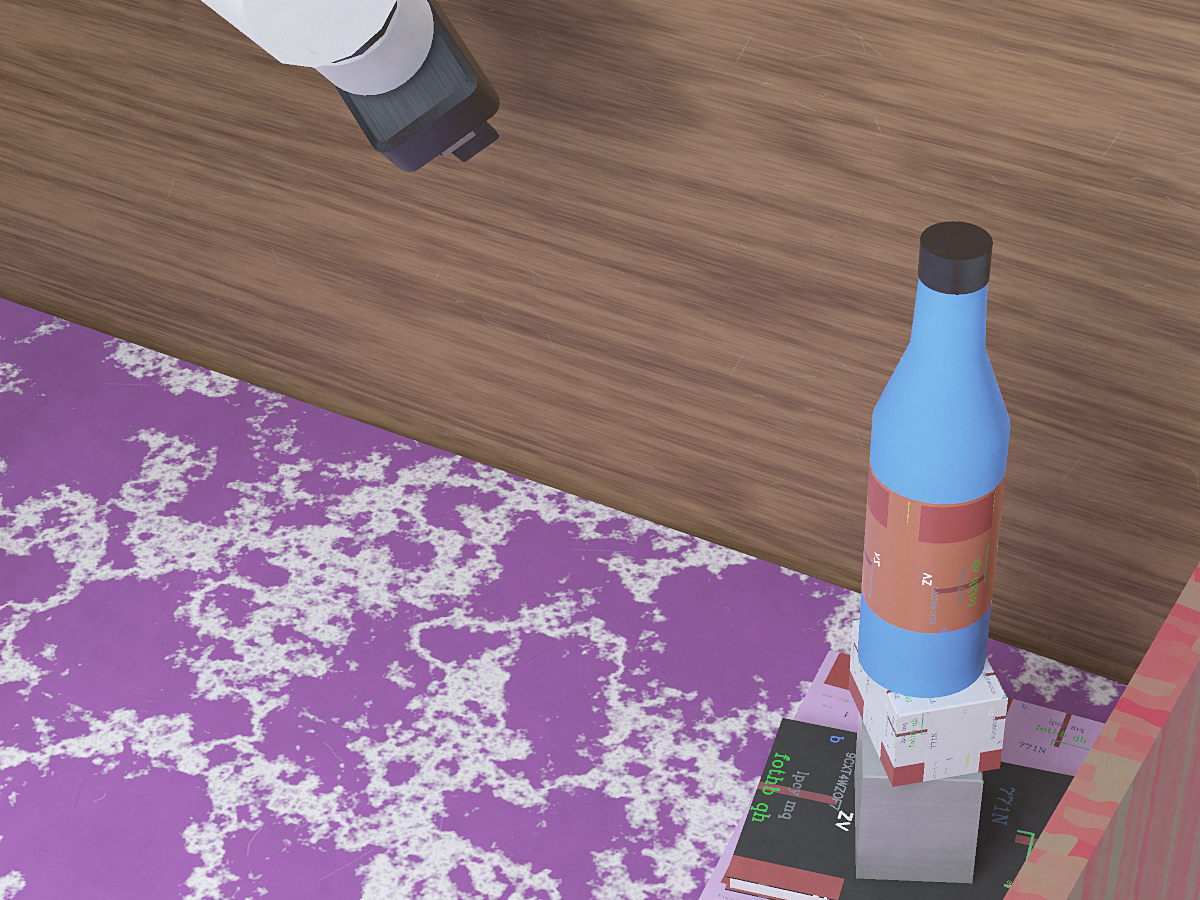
From the camera, how far is the bottle near (936, 482)? Approximately 1.07 meters
I'd like to know the distance between pixel (877, 890) and the bottle near (936, 482). Approximately 0.25 meters
What depth would a depth sensor at the camera report for pixel (360, 646)? Approximately 1.38 meters
Give the 3D distance separating pixel (360, 646) and pixel (86, 160). Approximately 0.39 meters
What is the distance between pixel (878, 756) and pixel (45, 544), measured point to point? Approximately 0.55 meters
Camera-to-pixel (45, 544) range? Approximately 1.46 meters
Which is further off, pixel (86, 160) or pixel (878, 756)? Pixel (86, 160)
